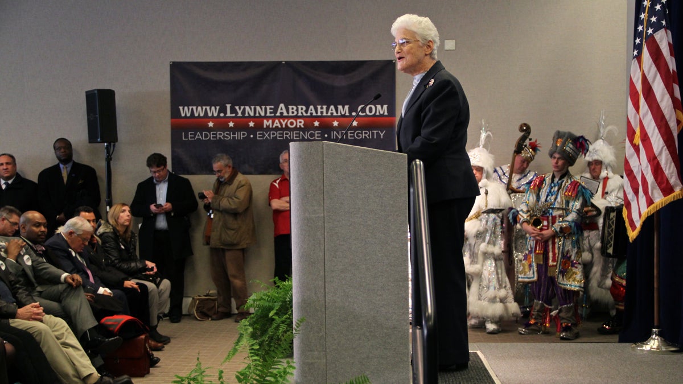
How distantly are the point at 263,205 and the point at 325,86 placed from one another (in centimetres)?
141

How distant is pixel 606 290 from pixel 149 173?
469 cm

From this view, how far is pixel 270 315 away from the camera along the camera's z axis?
2.93m

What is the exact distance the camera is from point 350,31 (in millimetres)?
7566

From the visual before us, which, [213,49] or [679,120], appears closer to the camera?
[679,120]

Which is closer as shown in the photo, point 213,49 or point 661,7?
point 661,7

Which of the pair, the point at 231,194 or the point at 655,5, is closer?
the point at 655,5

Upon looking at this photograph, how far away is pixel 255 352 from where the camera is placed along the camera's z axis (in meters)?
2.33

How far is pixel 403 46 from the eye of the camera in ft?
10.5

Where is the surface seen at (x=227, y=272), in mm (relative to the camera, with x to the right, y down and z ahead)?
(-1163, 824, 7457)

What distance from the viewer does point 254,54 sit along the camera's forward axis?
765 cm

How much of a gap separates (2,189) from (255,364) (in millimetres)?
6246

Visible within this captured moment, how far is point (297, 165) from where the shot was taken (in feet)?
7.64

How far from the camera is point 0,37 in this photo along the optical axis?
7875 mm

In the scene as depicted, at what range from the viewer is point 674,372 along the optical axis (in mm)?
4008

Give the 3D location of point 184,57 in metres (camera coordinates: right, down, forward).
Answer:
(-1.65, -1.41, 7.69)

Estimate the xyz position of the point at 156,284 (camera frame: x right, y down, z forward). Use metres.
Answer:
(-1.61, 0.80, 6.36)

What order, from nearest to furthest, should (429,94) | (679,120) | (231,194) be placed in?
(429,94) < (679,120) < (231,194)

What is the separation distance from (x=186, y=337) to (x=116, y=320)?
149cm

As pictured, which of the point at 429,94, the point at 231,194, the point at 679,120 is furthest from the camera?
the point at 231,194

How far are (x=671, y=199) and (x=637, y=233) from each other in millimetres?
312

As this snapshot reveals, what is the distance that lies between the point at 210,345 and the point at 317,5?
367 cm

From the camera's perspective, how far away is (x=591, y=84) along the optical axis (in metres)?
7.36
